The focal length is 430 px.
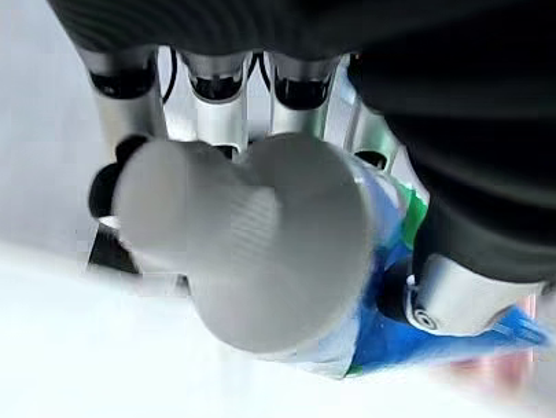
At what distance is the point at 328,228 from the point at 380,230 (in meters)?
0.013

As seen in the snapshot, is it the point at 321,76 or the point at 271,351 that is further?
the point at 321,76

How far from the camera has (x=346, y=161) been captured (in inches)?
3.89

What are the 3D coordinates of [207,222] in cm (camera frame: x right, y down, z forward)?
(-1.3, 0.3, 7.7)

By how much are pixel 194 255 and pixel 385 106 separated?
0.041 meters

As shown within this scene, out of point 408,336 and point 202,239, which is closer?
point 202,239

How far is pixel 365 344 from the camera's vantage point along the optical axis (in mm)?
139

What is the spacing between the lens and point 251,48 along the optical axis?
82 millimetres

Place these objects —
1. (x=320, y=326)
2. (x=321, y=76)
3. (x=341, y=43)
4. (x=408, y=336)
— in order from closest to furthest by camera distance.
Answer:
(x=341, y=43)
(x=320, y=326)
(x=321, y=76)
(x=408, y=336)

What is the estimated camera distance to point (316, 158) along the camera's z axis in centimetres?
9.9

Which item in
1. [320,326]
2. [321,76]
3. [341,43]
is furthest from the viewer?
[321,76]

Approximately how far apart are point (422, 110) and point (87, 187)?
0.433m

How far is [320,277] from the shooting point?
0.306ft

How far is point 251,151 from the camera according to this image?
10.2 centimetres

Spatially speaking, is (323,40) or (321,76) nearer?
(323,40)

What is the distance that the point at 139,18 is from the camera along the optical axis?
0.074 m

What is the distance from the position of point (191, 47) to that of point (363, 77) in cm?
3.3

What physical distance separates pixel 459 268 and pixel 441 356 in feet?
0.313

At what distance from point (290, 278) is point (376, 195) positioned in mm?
28

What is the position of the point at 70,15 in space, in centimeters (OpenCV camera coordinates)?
(-3.2, -2.9, 7.2)

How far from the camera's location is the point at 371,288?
0.106 metres

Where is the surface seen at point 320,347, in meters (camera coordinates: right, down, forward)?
(0.010, 0.033, 0.098)

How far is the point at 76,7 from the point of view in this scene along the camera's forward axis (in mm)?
69
